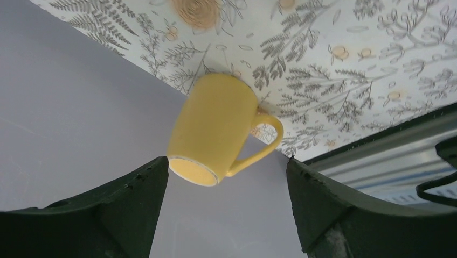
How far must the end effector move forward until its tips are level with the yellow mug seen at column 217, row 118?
2.9 inches.
